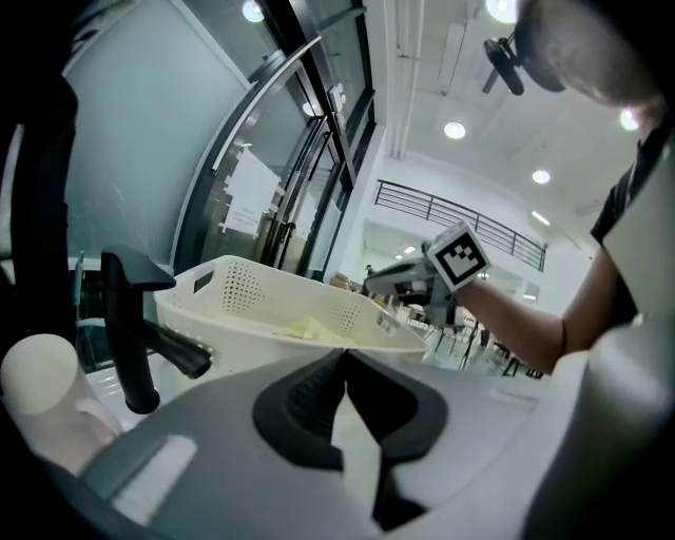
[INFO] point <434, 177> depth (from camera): 3.32 metres
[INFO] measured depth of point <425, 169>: 3.36 metres
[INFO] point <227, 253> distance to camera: 0.99 metres
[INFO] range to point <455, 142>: 2.48 metres
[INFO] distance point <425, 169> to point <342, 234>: 2.97 metres
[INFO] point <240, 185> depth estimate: 0.88 metres
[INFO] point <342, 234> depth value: 2.77 metres
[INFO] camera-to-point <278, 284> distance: 0.35 metres
